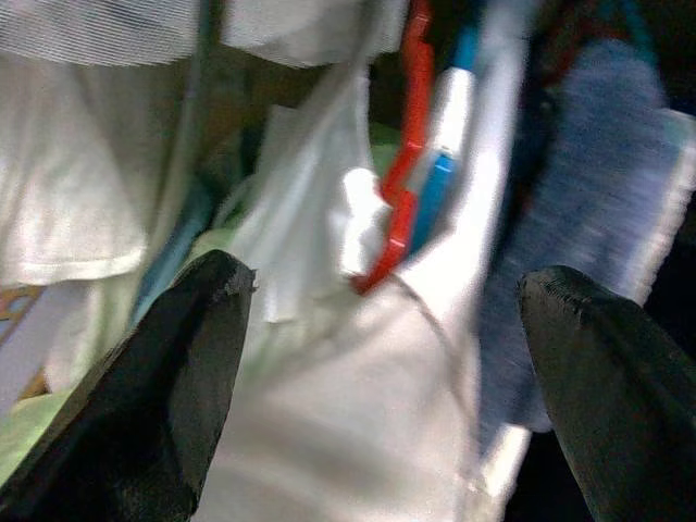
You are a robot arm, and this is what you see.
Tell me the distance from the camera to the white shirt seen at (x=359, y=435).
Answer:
4.3 in
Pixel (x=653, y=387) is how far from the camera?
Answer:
2.4 in
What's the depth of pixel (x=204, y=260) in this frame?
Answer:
3.7 in
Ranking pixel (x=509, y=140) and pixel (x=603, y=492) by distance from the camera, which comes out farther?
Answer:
pixel (x=509, y=140)
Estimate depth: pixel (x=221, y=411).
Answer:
3.3 in
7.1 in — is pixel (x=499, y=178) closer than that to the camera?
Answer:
yes
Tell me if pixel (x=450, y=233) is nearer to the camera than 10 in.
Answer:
yes
